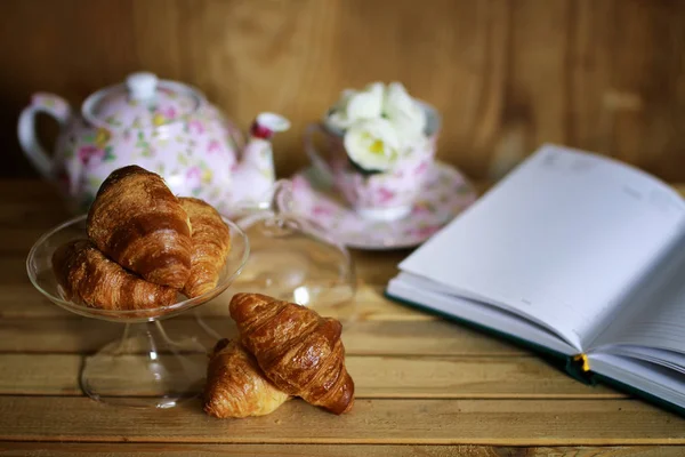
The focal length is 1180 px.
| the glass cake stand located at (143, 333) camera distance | 85.1 centimeters |
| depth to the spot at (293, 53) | 107.7 centimeters |
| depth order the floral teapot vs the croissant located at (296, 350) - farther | The floral teapot |
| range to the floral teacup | 95.6 centimeters |
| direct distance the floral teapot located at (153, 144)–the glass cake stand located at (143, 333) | 14.8 centimeters |
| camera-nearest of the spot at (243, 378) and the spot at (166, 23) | The spot at (243, 378) |
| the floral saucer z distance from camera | 96.4 centimeters |
